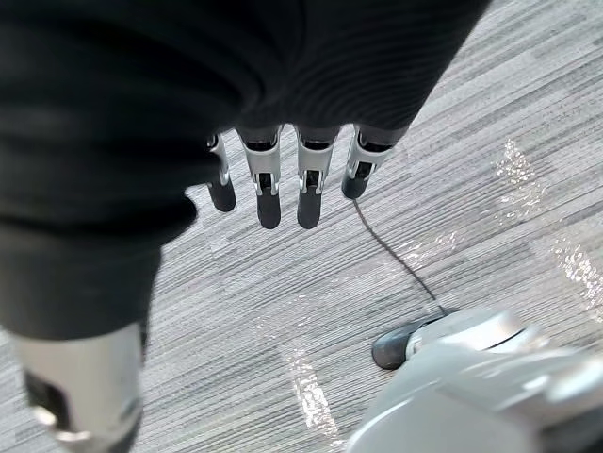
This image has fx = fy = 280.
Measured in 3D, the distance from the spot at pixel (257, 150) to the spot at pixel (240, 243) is 0.547 m.
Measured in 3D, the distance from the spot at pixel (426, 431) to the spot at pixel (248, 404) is 0.520 m.
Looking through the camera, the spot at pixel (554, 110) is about 0.498 m away.
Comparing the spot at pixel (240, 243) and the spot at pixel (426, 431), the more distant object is the spot at pixel (240, 243).
